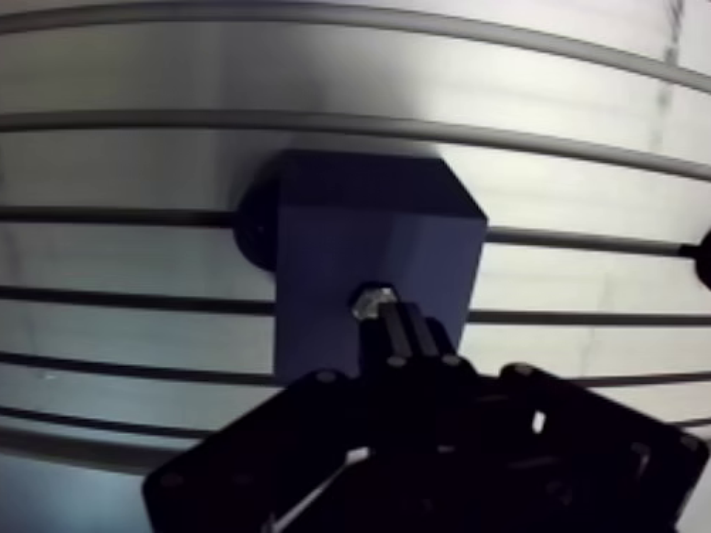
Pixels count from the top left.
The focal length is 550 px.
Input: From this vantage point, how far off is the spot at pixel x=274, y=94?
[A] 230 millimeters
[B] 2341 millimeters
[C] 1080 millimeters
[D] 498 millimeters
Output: [A] 230 millimeters
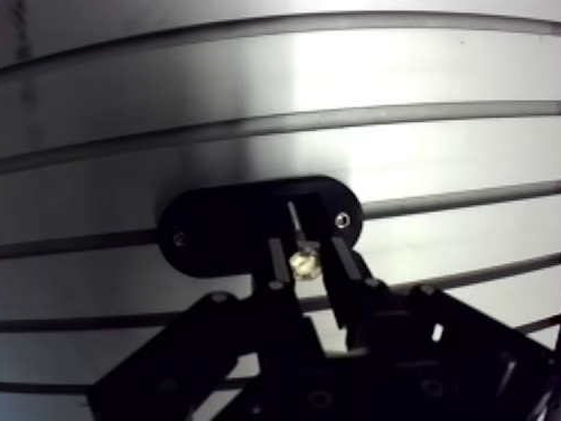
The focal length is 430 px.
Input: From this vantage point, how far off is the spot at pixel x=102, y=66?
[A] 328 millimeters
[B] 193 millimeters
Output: [B] 193 millimeters
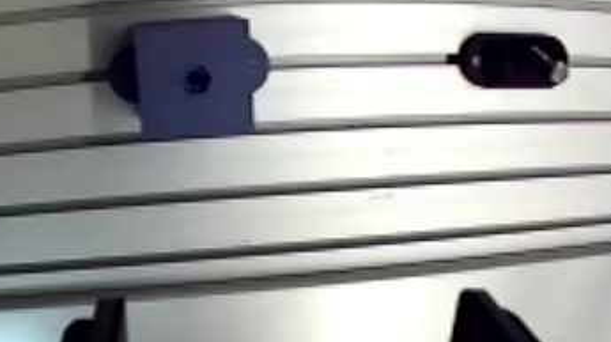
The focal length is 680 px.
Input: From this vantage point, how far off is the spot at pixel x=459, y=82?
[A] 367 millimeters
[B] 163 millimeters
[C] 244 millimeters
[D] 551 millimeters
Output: [D] 551 millimeters
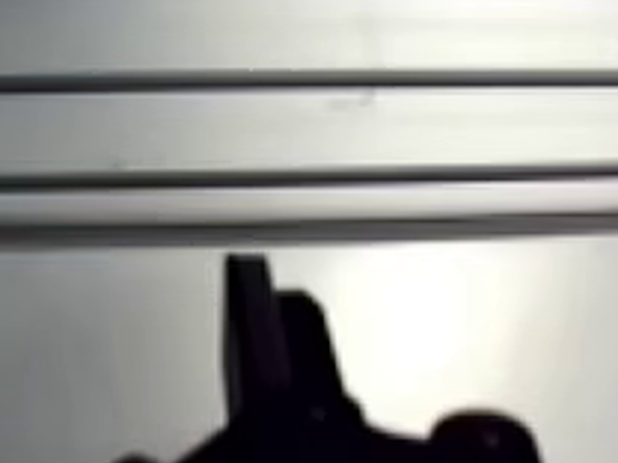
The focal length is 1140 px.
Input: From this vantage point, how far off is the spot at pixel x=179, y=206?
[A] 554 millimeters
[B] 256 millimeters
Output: [A] 554 millimeters
